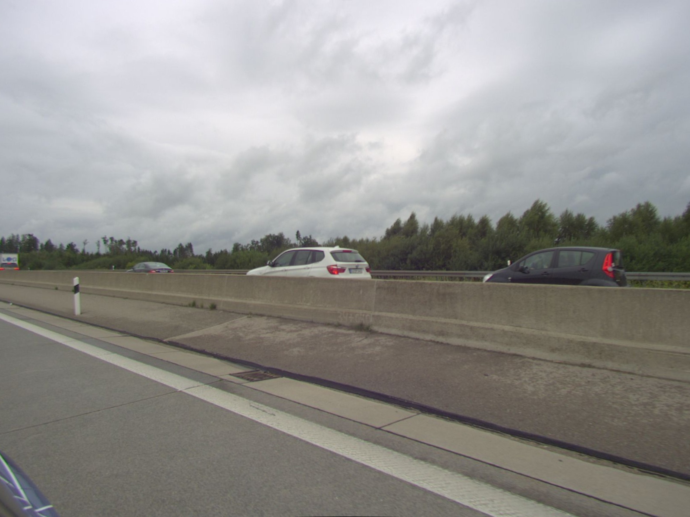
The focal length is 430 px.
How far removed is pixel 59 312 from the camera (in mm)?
14253

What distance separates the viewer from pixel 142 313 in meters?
12.0

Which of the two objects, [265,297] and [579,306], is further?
[265,297]

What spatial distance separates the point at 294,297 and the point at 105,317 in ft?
20.7

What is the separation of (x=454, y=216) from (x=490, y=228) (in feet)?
35.3

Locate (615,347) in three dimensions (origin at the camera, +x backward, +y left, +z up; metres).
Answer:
(-4.94, -3.13, -1.00)

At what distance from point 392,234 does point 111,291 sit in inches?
2100

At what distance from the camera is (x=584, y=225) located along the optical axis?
53149mm

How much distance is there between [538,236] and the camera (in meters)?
49.8

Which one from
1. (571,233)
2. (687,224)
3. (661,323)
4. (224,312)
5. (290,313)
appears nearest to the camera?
(661,323)

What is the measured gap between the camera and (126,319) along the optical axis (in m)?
11.5

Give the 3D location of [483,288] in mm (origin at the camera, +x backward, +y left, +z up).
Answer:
(-6243, -2023, -425)

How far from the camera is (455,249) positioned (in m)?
50.9

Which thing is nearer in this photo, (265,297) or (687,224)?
(265,297)

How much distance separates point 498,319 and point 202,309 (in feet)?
26.9

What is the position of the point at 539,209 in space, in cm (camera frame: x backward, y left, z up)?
(-5156, -2349, 578)

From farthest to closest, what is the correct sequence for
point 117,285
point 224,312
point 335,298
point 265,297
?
point 117,285, point 224,312, point 265,297, point 335,298

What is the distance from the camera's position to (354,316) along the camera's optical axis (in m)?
7.90

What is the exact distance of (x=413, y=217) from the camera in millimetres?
67603

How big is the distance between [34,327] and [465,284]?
419 inches

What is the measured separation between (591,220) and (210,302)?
175 feet

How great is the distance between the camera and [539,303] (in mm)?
5653

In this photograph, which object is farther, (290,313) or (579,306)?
(290,313)
